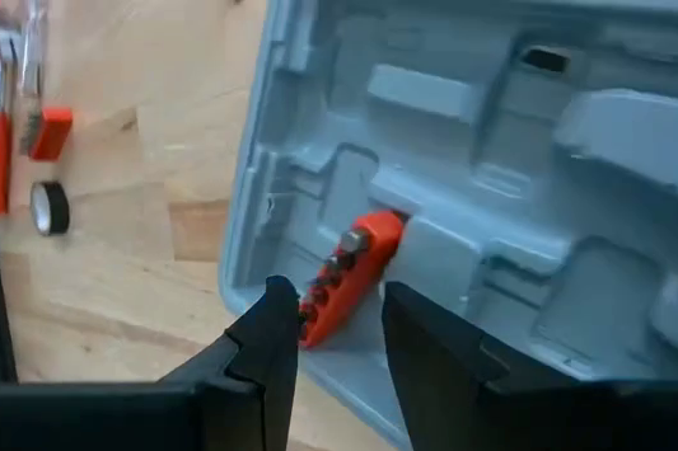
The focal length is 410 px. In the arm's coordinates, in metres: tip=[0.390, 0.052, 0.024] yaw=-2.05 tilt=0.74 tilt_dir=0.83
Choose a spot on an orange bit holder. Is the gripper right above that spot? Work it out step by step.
Orange bit holder: pixel (345, 273)
Going straight down, the gripper lands at: (407, 272)
Gap right in the image ~ -0.012 m
Gap up in the image ~ 0.002 m
Image right, in the arm's axes = (cos(yaw), sin(yaw)) = (cos(-2.05), sin(-2.05)) = (-0.461, -0.887)
Image up, in the arm's axes = (-sin(yaw), cos(yaw)) = (0.887, -0.461)
Move = gap right * image right + gap up * image up = -0.012 * (-0.461, -0.887) + 0.002 * (0.887, -0.461) = (0.007, 0.010) m
New position = tip + move = (0.390, 0.052) + (0.007, 0.010) = (0.397, 0.062) m
Distance to move = sqrt(0.007**2 + 0.010**2) = 0.012 m
Lined up (within 0.02 m)? 0.012 < 0.02, so yes
